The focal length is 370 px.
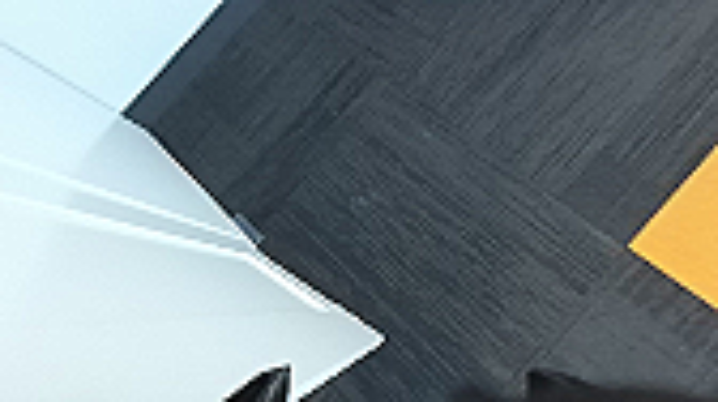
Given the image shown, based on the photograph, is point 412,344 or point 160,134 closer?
point 412,344

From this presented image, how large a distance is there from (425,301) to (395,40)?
0.654 m

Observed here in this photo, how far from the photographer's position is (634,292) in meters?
0.708

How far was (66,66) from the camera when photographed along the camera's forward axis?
0.945 metres

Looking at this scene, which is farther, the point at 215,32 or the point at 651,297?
the point at 215,32

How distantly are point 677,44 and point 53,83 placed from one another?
141.3cm

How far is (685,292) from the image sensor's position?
688 mm

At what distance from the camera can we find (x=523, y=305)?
750 millimetres

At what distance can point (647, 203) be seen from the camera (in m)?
0.738

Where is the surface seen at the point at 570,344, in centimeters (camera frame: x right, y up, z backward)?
(42.7, -26.9, -71.4)

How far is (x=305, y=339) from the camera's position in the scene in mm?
461

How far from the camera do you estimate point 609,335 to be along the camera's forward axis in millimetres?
703

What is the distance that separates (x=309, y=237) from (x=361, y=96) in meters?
0.379

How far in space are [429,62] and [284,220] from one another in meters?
0.532

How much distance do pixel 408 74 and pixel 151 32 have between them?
722mm

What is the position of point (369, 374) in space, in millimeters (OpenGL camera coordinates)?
(44, -360, -789)

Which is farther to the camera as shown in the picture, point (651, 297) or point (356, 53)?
point (356, 53)

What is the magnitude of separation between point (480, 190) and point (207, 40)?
90.2 cm

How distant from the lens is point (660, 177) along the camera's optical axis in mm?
743

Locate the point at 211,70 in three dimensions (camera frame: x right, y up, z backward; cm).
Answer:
(-40.1, 39.1, -108.8)

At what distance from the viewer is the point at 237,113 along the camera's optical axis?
1029mm
